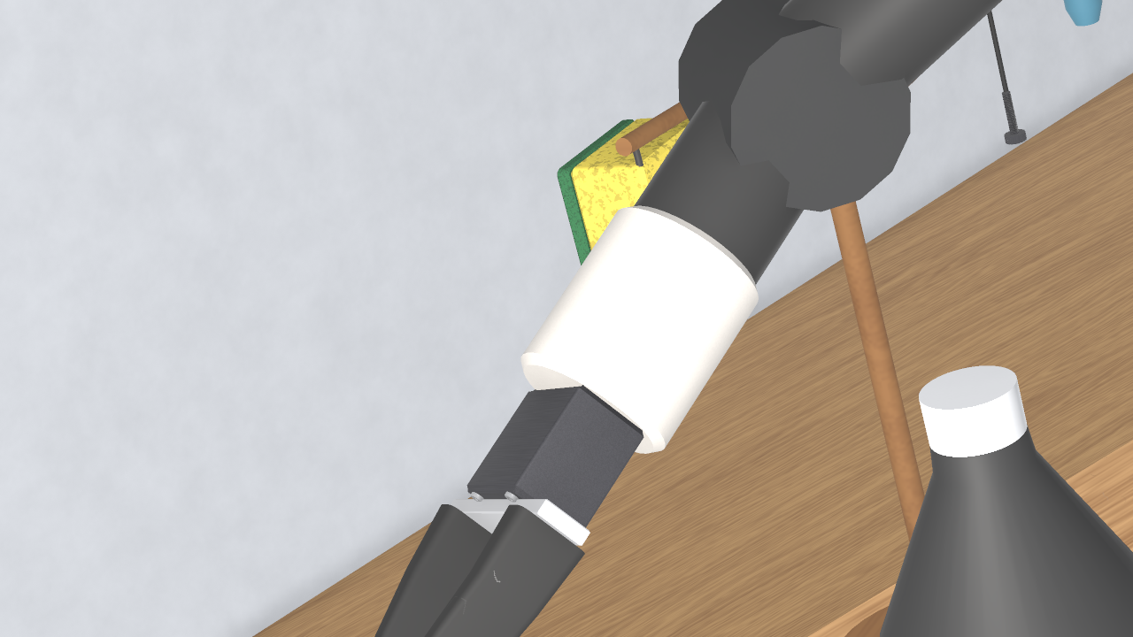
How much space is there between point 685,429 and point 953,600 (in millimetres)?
3169

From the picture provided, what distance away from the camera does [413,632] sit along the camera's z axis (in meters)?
1.035

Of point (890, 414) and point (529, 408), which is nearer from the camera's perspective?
point (529, 408)

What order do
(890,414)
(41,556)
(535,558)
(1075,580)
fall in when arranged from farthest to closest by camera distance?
(41,556) → (890,414) → (535,558) → (1075,580)

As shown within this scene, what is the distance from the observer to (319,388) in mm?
3841

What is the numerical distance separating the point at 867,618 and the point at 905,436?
0.403ft

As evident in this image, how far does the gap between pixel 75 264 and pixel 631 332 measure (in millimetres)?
2622

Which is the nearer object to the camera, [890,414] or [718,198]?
[718,198]

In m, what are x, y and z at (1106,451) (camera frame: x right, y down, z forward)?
(0.665, 0.164, 3.669)

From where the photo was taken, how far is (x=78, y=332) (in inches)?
140.88

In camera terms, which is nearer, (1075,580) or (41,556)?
(1075,580)

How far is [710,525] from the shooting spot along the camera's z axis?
148.12 inches

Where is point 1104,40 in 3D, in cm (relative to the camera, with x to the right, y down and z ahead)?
(88.7, -45.9, 491.1)

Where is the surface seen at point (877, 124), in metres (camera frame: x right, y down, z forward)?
(0.109, -0.068, 1.048)

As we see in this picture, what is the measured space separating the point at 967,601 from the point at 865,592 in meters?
2.614

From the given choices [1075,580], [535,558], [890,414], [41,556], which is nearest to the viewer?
[1075,580]

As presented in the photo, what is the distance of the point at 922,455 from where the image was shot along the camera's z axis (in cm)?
379.4

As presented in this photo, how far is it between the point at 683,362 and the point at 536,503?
7.7 cm

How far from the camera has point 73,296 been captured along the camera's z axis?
3569mm

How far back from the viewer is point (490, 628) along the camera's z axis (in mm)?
986

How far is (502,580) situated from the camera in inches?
38.72

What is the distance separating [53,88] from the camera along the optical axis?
3.524m

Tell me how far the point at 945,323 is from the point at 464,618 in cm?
324.4
